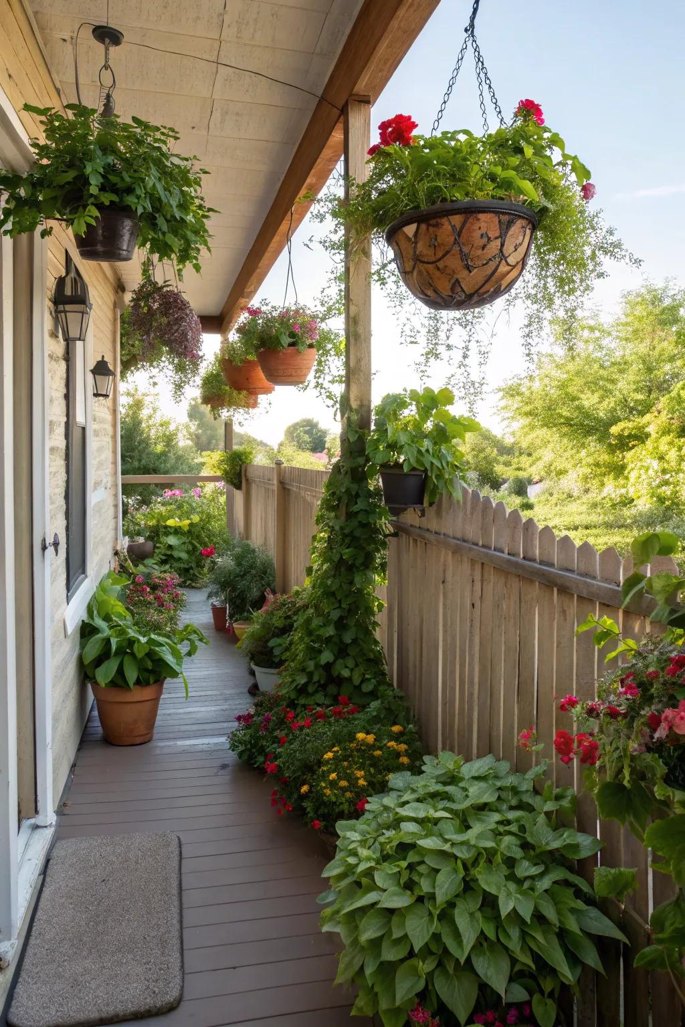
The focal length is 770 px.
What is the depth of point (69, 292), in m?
3.400
